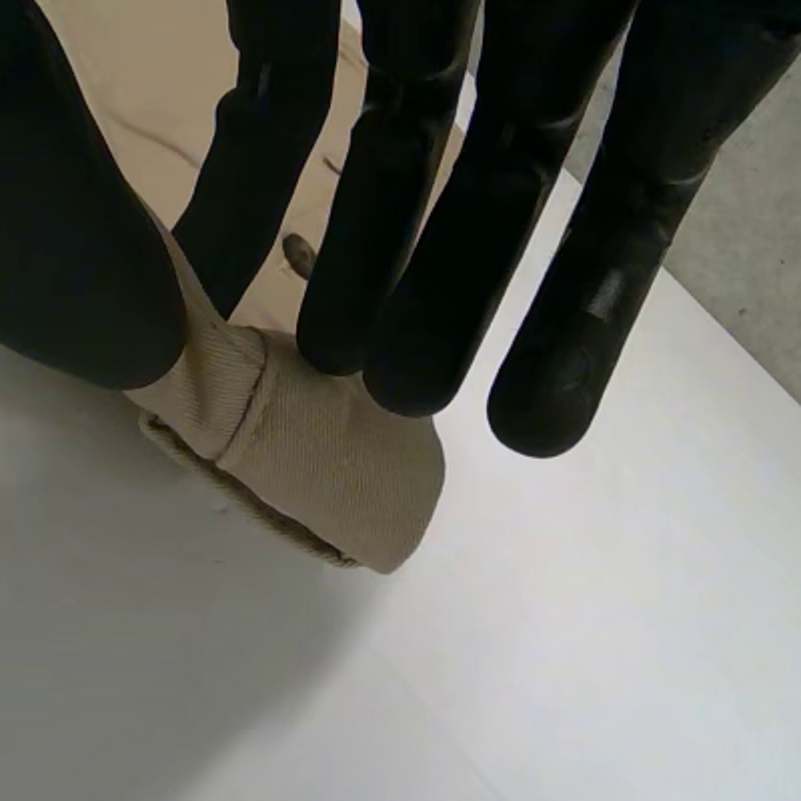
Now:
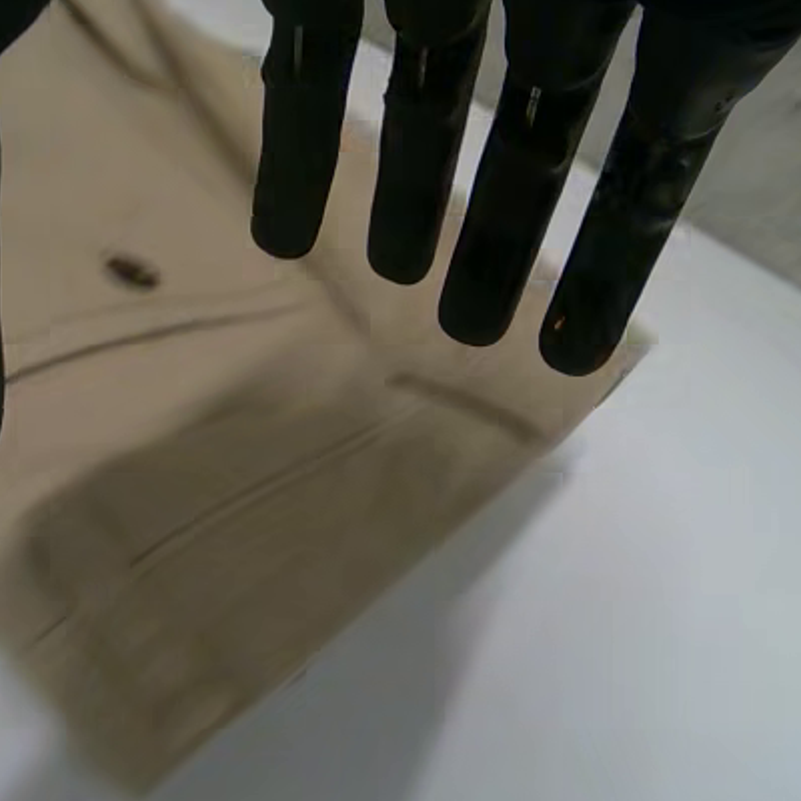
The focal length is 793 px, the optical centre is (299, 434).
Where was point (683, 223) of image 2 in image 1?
[720, 324]
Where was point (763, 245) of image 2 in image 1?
[792, 366]
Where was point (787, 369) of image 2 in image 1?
[798, 498]
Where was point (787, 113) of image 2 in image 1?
out of view
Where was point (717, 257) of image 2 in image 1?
[747, 367]
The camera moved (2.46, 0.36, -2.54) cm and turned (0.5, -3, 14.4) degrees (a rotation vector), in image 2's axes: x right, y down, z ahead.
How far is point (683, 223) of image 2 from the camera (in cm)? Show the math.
Match in image 1: (720, 324)
Lens distortion: small
With the camera's turn undone = (720, 324) rotated by (-0.5, 3, -14.4) degrees = (732, 219)
Disparity in x = 732 - 683 = 49 px
Pixels from centre = 732 - 299 = 433 px
Depth = (focal length · move right - pixels from centre · move ahead) / disparity = (793 · 2.46 - 433 · (-2.54)) / 49 = (1950.78 - (-1099.82)) / 49 = 3050.6 / 49 = 62.3 cm
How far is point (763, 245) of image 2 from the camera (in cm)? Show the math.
Match in image 1: (792, 366)
Lens distortion: small
With the camera's turn undone = (792, 366) rotated by (-0.5, 3, -14.4) degrees = (817, 241)
Disparity in x = 817 - 763 = 54 px
Pixels from centre = 817 - 299 = 518 px
Depth = (focal length · move right - pixels from centre · move ahead) / disparity = (793 · 2.46 - 518 · (-2.54)) / 54 = (1950.78 - (-1315.72)) / 54 = 3266.5 / 54 = 60.5 cm
